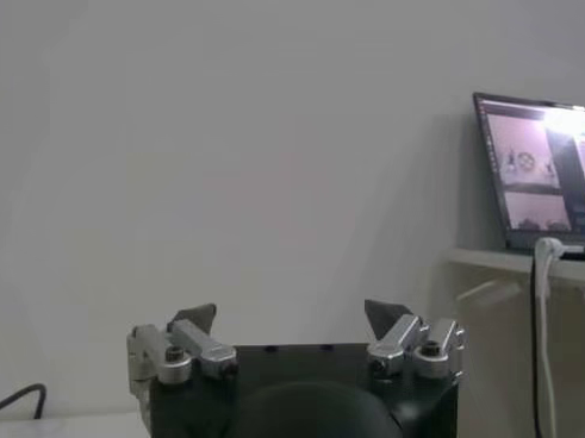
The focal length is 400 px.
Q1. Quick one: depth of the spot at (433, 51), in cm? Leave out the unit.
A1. 72.1

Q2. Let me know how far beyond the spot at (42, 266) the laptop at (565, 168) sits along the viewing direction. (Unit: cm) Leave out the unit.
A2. 19.3

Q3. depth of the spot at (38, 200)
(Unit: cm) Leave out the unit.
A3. 51.2

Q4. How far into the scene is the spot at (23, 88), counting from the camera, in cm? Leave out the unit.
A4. 50.1

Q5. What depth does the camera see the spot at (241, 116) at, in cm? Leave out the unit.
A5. 60.1

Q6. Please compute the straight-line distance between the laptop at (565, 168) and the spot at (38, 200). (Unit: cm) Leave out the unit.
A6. 84.7

